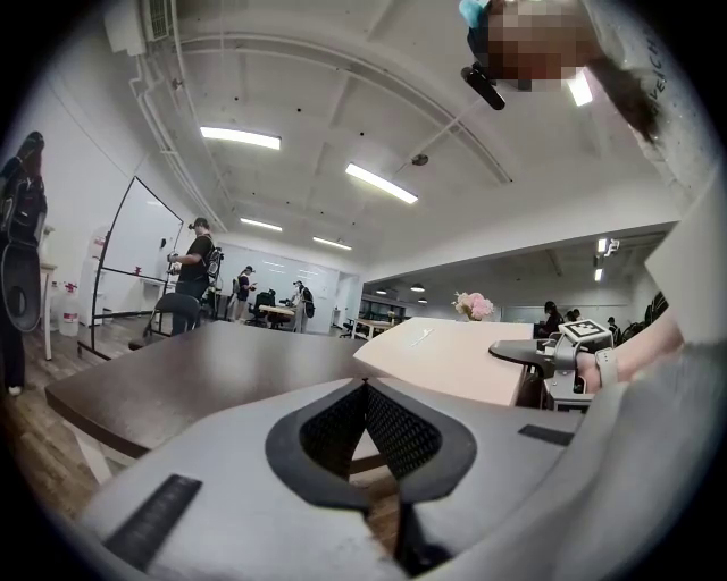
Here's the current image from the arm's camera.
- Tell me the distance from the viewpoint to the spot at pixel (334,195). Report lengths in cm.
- Looks like 406.1 cm.
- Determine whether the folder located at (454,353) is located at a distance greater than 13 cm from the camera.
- Yes.
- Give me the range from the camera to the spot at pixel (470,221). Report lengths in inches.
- It's roughly 114.4 in from the lens.
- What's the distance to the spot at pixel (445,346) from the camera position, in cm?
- I'd estimate 29.5 cm.
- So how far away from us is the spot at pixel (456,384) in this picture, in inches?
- 8.1 in.
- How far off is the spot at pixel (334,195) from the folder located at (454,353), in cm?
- ~466.7 cm
